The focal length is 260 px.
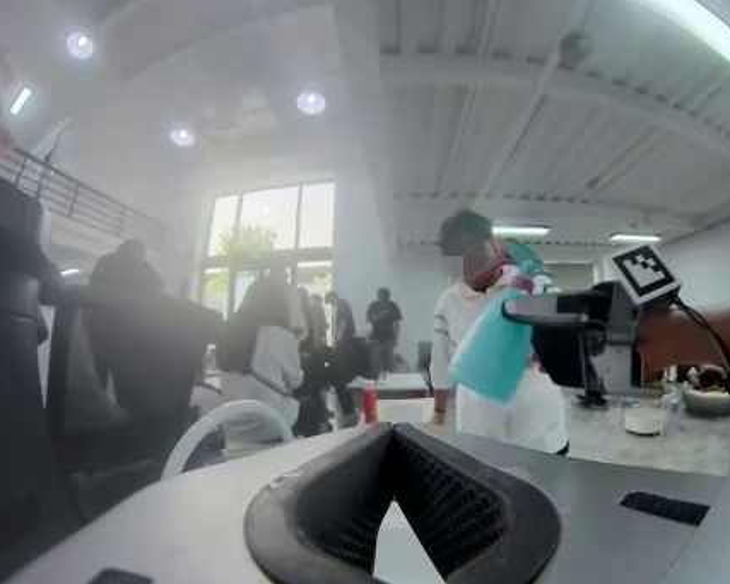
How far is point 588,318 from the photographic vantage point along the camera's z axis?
202 mm

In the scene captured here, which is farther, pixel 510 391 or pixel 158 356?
pixel 158 356

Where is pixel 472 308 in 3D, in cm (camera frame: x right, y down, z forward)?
(39.9, 6.0, 90.7)

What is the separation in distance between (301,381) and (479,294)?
2.960ft

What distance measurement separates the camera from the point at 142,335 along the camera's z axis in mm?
508

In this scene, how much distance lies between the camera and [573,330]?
0.23m

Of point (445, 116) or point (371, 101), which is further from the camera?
point (445, 116)

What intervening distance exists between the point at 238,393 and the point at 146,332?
571 millimetres

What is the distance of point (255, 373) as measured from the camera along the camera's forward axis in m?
1.01

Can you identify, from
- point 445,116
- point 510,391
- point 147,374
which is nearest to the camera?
point 510,391

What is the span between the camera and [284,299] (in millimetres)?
1271

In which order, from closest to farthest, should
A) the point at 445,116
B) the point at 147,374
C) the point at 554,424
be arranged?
the point at 147,374
the point at 554,424
the point at 445,116

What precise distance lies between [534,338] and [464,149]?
2.71 m

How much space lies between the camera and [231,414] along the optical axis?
245 mm

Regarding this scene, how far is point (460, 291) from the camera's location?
96.3cm

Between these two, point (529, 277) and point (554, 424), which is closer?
point (529, 277)

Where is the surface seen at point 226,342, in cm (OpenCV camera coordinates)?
(-62.1, 22.3, 107.7)

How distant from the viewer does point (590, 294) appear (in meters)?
0.20

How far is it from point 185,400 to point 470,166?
3.16 m

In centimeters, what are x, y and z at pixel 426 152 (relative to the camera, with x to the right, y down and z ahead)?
(61.8, -144.4, 243.0)

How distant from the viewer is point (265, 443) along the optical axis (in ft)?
3.23

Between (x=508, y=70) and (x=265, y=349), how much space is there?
217.5 cm

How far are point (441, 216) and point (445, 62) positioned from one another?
2.71m
